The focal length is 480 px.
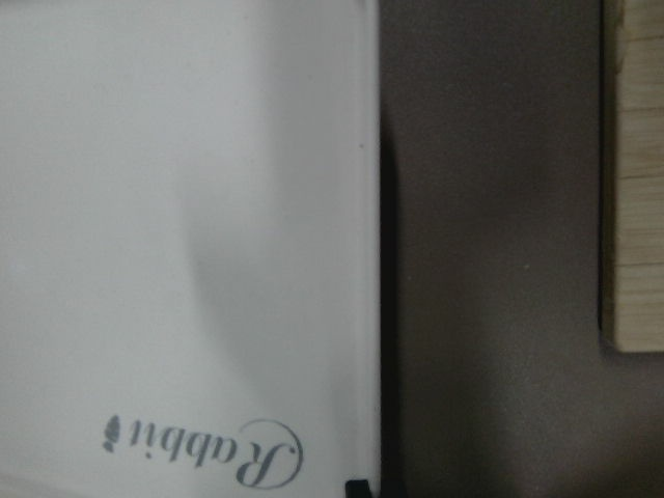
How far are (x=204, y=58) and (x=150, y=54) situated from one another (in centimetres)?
2.4

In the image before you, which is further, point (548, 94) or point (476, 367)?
point (476, 367)

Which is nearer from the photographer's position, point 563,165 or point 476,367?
point 563,165

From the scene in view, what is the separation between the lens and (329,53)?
18.4 centimetres

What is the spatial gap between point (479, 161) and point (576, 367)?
0.310 ft

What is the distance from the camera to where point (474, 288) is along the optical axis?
199 mm

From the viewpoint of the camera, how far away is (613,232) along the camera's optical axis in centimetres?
17.3

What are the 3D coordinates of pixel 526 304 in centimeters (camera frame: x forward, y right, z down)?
(19.6, 7.9, 2.3)

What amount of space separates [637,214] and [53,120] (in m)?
0.240

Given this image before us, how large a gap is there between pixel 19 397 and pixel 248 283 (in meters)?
0.141

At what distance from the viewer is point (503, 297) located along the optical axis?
19.7 cm

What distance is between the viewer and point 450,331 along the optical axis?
0.204 meters

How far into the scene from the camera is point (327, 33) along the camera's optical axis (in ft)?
0.603

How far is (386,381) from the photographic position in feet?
0.697

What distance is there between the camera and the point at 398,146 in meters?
0.193

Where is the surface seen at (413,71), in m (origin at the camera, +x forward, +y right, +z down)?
(0.187, 0.031, -0.069)

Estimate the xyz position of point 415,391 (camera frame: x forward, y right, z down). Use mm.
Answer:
(212, 36, 64)

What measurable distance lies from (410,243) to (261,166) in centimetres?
6.9

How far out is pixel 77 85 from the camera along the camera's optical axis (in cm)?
20.8

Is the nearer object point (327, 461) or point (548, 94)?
point (548, 94)

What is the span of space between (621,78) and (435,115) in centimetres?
6.4
